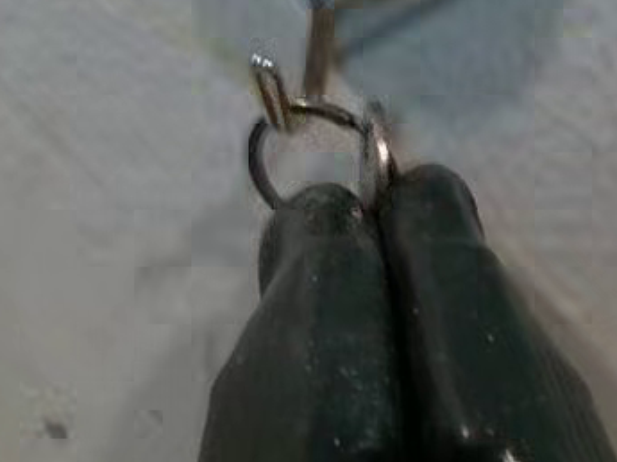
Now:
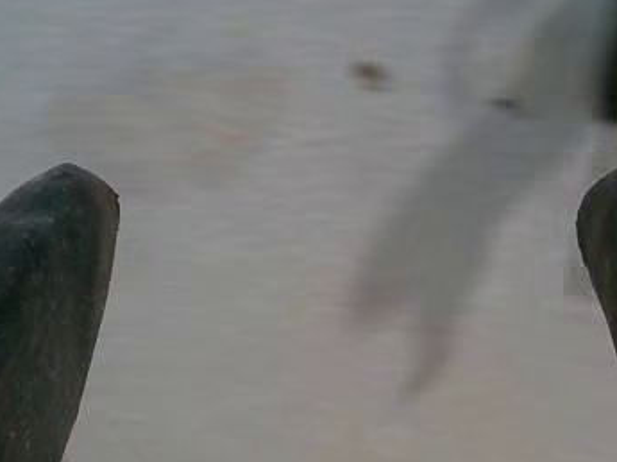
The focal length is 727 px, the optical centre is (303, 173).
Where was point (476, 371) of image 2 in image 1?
out of view
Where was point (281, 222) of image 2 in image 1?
out of view
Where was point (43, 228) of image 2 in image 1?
on the gripper
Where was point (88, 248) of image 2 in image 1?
on the gripper
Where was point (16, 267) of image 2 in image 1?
on the gripper
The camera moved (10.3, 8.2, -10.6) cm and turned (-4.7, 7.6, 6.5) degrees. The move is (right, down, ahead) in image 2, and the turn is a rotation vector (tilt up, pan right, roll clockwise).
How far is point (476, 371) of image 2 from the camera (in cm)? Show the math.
In image 1: out of view, so can't triangulate
Estimated depth ≈ 21.7 cm
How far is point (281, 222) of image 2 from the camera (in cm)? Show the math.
In image 1: out of view, so can't triangulate
Estimated depth ≈ 21.7 cm
